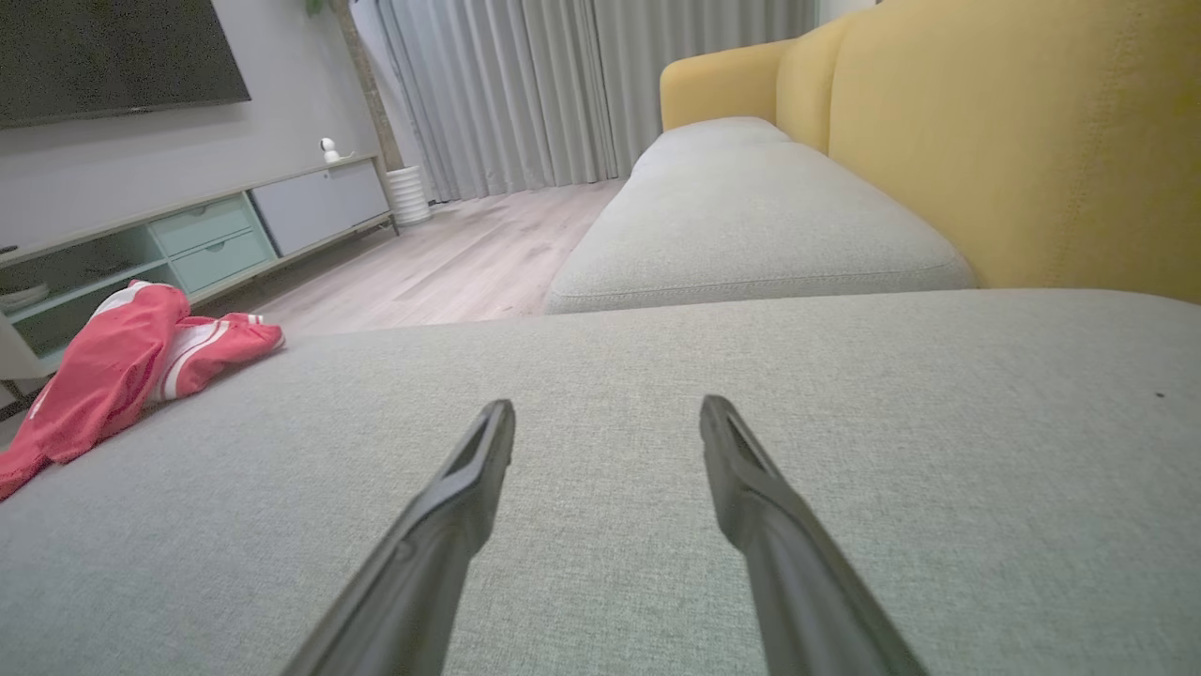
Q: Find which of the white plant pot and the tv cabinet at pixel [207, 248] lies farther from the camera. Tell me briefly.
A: I'd go with the white plant pot.
